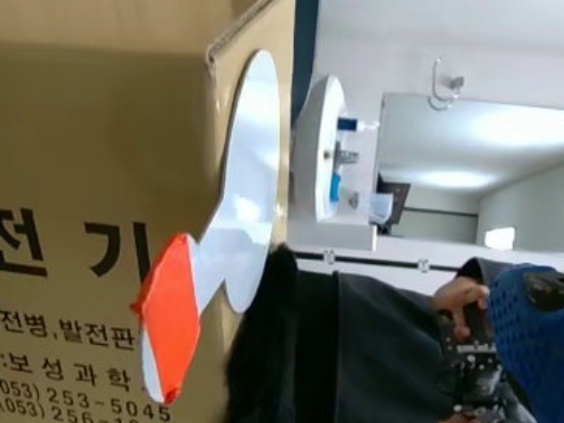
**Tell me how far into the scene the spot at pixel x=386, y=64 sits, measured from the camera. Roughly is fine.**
~274 centimeters

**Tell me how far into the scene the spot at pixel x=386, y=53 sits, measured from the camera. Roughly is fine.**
~274 centimeters

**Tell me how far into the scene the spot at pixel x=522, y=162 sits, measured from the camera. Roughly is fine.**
~274 centimeters

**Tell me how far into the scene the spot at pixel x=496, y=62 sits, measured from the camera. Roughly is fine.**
~266 centimeters

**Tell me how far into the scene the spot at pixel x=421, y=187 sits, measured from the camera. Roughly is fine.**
~284 centimeters

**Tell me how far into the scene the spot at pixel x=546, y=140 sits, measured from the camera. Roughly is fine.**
~267 centimeters

